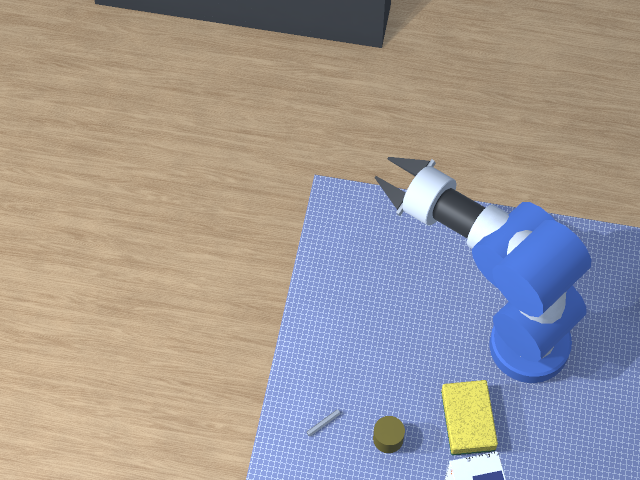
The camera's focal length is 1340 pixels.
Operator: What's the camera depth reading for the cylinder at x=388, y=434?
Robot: Roughly 2.0 m.
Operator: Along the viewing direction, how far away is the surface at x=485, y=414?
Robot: Roughly 2.1 m.
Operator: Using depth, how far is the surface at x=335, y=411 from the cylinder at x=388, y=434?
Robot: Roughly 0.1 m.
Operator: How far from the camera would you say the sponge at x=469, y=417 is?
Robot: Roughly 2.1 m.
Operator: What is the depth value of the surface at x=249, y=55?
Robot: Roughly 3.3 m.
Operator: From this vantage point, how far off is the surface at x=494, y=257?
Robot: Roughly 2.0 m.
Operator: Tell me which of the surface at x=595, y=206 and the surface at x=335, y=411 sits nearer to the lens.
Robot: The surface at x=335, y=411.
